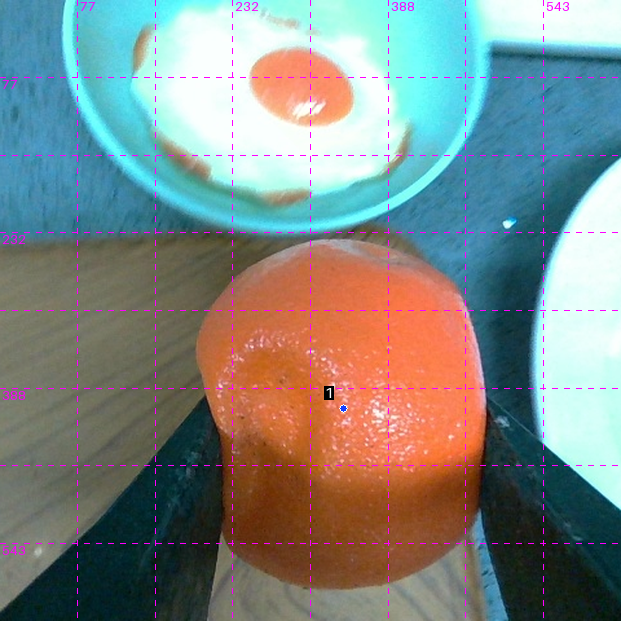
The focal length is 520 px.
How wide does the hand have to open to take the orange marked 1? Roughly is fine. 2 inches
